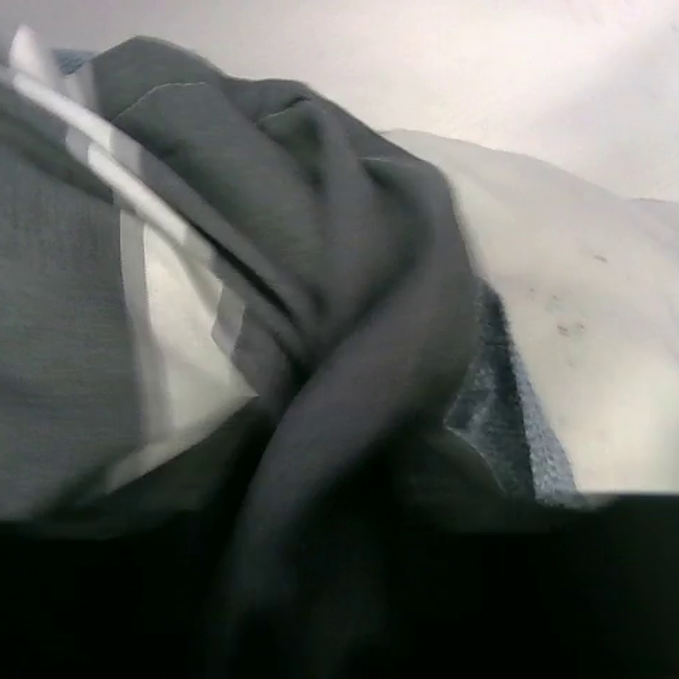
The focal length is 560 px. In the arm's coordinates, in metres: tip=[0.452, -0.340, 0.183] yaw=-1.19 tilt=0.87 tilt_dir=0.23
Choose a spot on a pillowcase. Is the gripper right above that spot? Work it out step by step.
Pillowcase: pixel (37, 283)
Spot straight below the gripper: (320, 411)
Gap right in the picture: about -0.067 m
Gap up in the picture: about 0.032 m
Picture right, in the arm's axes = (cos(yaw), sin(yaw)) = (cos(-1.19), sin(-1.19)) = (0.372, -0.928)
Picture up, in the arm's axes = (-sin(yaw), cos(yaw)) = (0.928, 0.372)
Move = gap right * picture right + gap up * picture up = -0.067 * (0.372, -0.928) + 0.032 * (0.928, 0.372) = (0.005, 0.074) m
New position = tip + move = (0.452, -0.340) + (0.005, 0.074) = (0.457, -0.266) m
Length of the move = sqrt(0.005^2 + 0.074^2) = 0.074 m
Lined up (within 0.02 m)? 0.074 >= 0.02, so no
